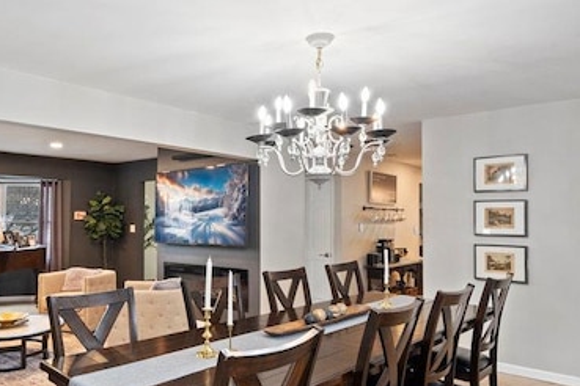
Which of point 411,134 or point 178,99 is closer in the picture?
point 178,99

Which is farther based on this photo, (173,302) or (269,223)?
(269,223)

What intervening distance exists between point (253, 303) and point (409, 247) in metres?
3.98

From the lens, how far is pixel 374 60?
127 inches

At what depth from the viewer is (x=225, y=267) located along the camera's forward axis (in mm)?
5663

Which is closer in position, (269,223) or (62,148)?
(269,223)

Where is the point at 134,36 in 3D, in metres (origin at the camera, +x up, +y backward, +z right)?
(0.90, -2.68, -0.90)

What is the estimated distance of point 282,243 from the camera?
224 inches

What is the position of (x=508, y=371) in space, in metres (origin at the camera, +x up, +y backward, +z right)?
(-1.68, -4.70, 2.02)

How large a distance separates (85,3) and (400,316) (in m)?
2.07

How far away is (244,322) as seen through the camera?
3019 millimetres

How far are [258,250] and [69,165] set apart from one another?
4.42 meters

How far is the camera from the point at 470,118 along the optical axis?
5.01 m

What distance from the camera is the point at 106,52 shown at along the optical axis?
114 inches

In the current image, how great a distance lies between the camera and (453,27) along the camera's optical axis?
2.75m

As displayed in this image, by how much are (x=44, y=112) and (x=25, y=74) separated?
29 centimetres

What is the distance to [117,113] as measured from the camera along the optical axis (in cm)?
391

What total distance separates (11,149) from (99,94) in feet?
13.1

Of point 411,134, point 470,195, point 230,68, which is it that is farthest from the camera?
point 411,134

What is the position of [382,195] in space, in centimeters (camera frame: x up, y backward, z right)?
(-5, -767, 141)

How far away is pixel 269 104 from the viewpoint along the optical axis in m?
4.37

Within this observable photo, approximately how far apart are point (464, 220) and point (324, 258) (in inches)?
88.2

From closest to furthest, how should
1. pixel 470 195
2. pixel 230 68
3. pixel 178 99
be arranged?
1. pixel 230 68
2. pixel 178 99
3. pixel 470 195
